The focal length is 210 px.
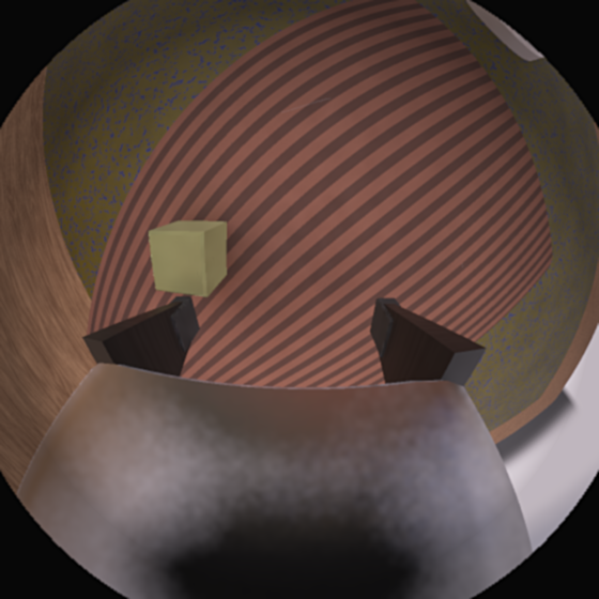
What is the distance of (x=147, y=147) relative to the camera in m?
0.084

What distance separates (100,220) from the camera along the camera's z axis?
10.4 cm

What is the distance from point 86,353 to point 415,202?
644 millimetres

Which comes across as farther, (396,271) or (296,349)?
(296,349)

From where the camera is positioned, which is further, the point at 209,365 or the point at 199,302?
the point at 209,365

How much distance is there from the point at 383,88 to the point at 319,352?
17.5 centimetres

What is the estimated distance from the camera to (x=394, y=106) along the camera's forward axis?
0.073 metres

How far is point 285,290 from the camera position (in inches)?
5.03

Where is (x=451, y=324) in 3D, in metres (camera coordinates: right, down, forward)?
(0.119, 0.020, 0.137)

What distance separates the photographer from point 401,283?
0.403ft

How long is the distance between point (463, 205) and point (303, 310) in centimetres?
12.4

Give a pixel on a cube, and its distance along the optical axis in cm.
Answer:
[188,257], 8.6 cm

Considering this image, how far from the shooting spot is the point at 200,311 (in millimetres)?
137

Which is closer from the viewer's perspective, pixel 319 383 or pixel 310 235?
pixel 310 235

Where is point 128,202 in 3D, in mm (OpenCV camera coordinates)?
(-113, -64, 100)

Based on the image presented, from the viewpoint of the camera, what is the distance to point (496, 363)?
0.162 meters

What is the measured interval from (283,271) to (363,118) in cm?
9.8

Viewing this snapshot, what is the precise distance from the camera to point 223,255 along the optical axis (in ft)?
0.363
